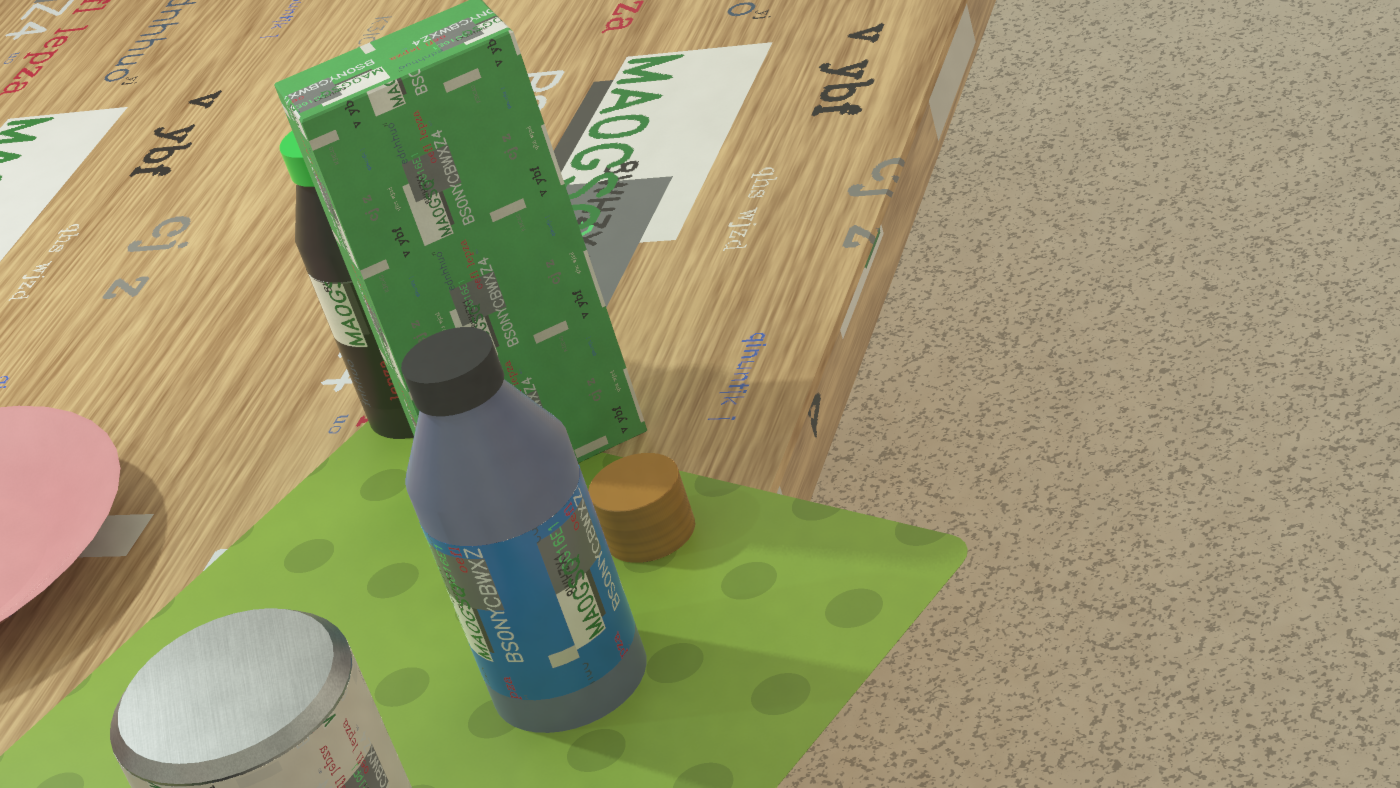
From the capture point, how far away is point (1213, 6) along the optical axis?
96.89 inches

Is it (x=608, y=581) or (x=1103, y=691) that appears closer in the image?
(x=608, y=581)

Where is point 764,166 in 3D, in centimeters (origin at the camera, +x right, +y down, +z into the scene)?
(2.8, -10.0, 115.7)

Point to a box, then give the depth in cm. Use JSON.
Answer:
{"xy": [462, 214], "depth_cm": 93.9}

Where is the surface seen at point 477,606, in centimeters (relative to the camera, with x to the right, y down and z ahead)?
(-7.2, 6.9, 85.5)

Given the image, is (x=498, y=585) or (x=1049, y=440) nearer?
(x=498, y=585)

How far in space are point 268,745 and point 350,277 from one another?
30.6 cm

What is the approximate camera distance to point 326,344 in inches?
44.51

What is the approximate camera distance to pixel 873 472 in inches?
79.04

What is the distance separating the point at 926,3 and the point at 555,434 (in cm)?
47.2

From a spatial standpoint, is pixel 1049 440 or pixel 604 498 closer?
pixel 604 498

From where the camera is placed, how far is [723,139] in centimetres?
118.7

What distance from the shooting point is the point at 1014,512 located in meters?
1.923

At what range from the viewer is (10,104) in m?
1.428

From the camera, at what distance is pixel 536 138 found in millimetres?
937

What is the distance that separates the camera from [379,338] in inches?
38.44

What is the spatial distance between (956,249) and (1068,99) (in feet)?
0.799

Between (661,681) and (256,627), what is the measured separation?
0.530 feet
